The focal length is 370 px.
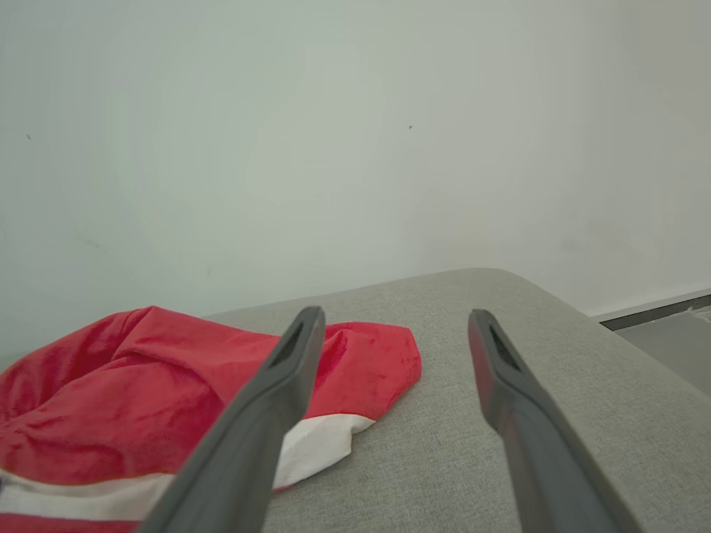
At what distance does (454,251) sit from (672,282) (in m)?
0.65

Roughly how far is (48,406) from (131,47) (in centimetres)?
50.8

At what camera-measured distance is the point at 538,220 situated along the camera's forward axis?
72.3 centimetres

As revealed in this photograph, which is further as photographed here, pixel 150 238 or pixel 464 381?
pixel 150 238

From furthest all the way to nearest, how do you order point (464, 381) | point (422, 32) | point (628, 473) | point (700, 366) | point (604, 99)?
1. point (700, 366)
2. point (604, 99)
3. point (422, 32)
4. point (464, 381)
5. point (628, 473)

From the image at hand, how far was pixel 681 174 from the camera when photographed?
741 millimetres

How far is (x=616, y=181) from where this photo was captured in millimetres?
720

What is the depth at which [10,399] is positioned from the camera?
239 millimetres

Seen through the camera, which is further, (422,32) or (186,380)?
(422,32)

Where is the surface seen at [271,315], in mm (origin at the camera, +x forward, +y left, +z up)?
(460, 100, -60)

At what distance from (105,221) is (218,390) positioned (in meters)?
0.49

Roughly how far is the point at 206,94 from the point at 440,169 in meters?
0.39

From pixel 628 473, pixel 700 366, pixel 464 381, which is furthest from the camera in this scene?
pixel 700 366

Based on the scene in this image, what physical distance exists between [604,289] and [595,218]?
0.20m

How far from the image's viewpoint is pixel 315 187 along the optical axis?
24.73 inches

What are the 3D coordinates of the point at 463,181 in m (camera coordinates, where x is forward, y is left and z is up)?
(0.667, -0.201, 0.157)

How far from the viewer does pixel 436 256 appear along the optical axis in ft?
2.34

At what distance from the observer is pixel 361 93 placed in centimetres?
58.9

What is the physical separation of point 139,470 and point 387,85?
1.895 feet

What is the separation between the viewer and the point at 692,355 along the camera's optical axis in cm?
83.6

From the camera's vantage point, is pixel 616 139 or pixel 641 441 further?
pixel 616 139

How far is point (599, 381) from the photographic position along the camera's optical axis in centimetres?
26.4

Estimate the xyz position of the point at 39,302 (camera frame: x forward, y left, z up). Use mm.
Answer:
(625, 497, -57)
